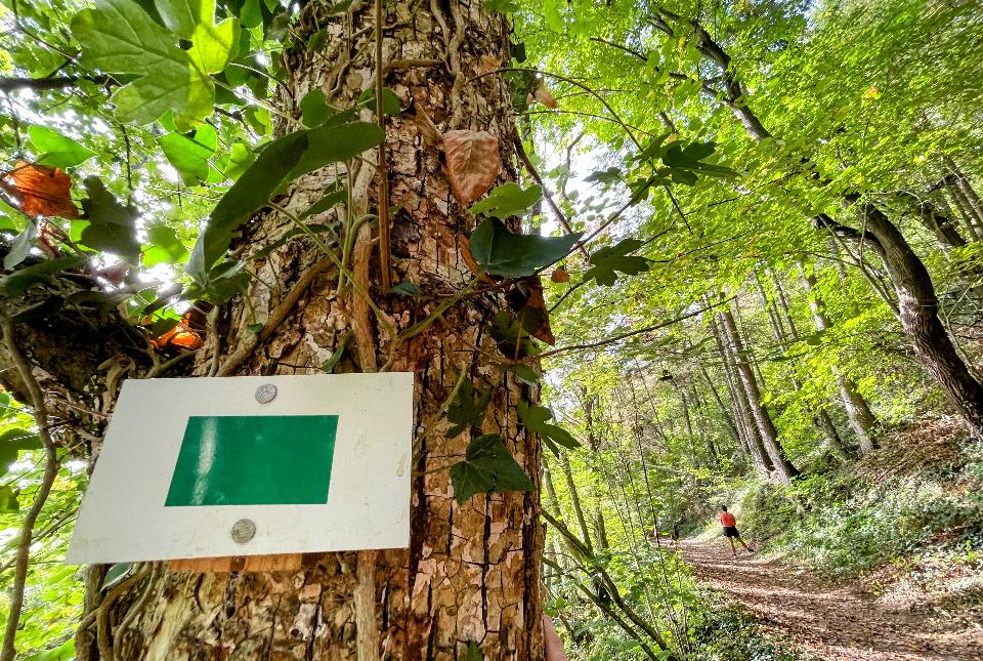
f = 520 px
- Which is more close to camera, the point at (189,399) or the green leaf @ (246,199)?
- It looks like the green leaf @ (246,199) is nearer.
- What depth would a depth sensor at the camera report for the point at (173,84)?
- About 23.2 cm from the camera.
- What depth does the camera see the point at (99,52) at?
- The depth is 21.1 cm.
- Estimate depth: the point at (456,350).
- Somewhere near 30.8 cm.
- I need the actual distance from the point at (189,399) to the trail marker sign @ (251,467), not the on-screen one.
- Best guess: 5.0 cm.
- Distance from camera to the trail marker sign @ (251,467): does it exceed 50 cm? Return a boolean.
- False
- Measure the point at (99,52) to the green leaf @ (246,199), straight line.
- Close to 10.0 cm.
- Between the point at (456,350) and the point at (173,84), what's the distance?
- About 18.9 cm.
